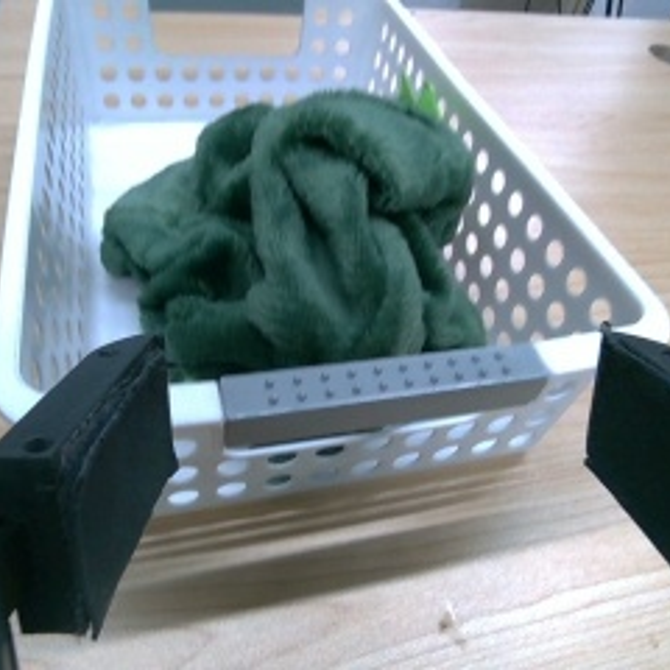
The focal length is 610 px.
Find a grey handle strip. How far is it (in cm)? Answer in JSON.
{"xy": [383, 395], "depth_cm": 14.0}
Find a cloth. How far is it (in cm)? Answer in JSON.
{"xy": [314, 238], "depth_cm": 17.8}
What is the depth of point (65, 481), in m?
0.065
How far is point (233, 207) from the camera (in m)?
0.220
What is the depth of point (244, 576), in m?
0.182
